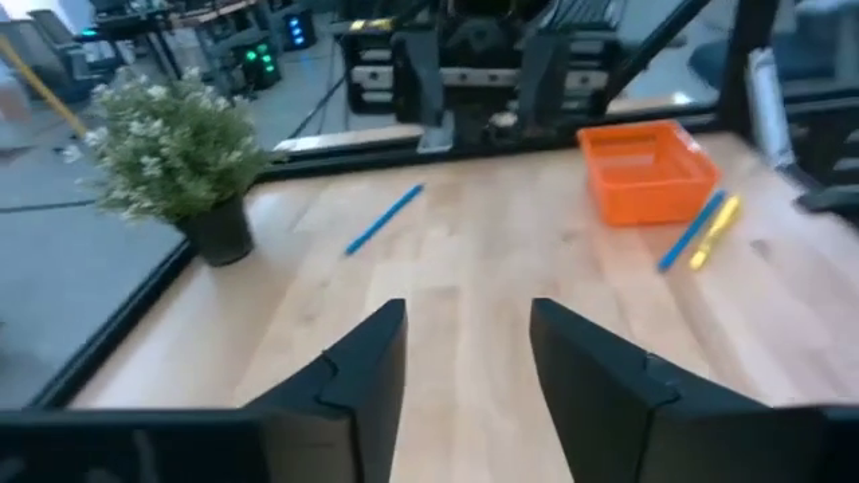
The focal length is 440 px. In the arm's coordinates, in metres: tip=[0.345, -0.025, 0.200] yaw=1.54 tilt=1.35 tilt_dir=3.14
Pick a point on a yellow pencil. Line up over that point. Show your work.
Yellow pencil: pixel (726, 216)
Going straight down, the gripper lands: below the picture
Offset right in the picture ≈ 0.269 m
Offset up in the picture ≈ 0.305 m
Picture right, in the arm's axes = (cos(yaw), sin(yaw)) = (cos(1.54), sin(1.54)) = (0.031, 1.000)
Picture up, in the arm's axes = (-sin(yaw), cos(yaw)) = (-1.000, 0.031)
Move = offset right × picture right + offset up × picture up = 0.269 × (0.031, 1.000) + 0.305 × (-1.000, 0.031) = (-0.297, 0.278) m
New position = tip + move = (0.345, -0.025) + (-0.297, 0.278) = (0.048, 0.253) m
Length of the move = √((-0.297)² + 0.278²) = 0.407 m
Already lined up (within 0.02 m)? 0.407 ≥ 0.02, so no
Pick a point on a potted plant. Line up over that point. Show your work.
Potted plant: pixel (180, 158)
Going straight down, the gripper lands: below the picture
Offset right in the picture ≈ -0.260 m
Offset up in the picture ≈ 0.310 m
Picture right, in the arm's axes = (cos(yaw), sin(yaw)) = (cos(1.54), sin(1.54)) = (0.031, 1.000)
Picture up, in the arm's axes = (-sin(yaw), cos(yaw)) = (-1.000, 0.031)
Move = offset right × picture right + offset up × picture up = -0.260 × (0.031, 1.000) + 0.310 × (-1.000, 0.031) = (-0.318, -0.250) m
New position = tip + move = (0.345, -0.025) + (-0.318, -0.250) = (0.027, -0.275) m
Length of the move = √((-0.318)² + (-0.250)²) = 0.405 m
Already lined up (within 0.02 m)? 0.405 ≥ 0.02, so no
